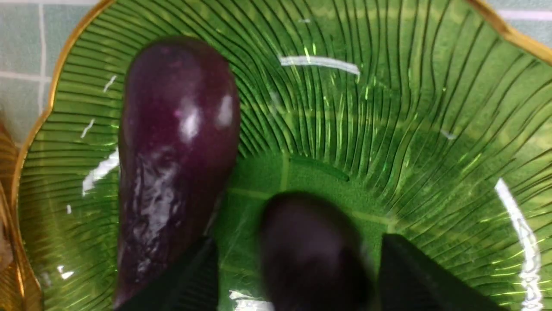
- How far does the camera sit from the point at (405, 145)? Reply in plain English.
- 14.9 centimeters, roughly.
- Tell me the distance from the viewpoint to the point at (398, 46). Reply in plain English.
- Estimated at 12.8 centimeters.
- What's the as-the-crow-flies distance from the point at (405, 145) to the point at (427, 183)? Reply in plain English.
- About 1.8 centimeters apart.
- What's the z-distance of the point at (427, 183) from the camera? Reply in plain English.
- Its depth is about 15.2 centimeters.
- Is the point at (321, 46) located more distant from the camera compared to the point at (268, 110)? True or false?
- False.
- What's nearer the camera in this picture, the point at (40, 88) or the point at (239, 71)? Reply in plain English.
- Closer: the point at (239, 71)
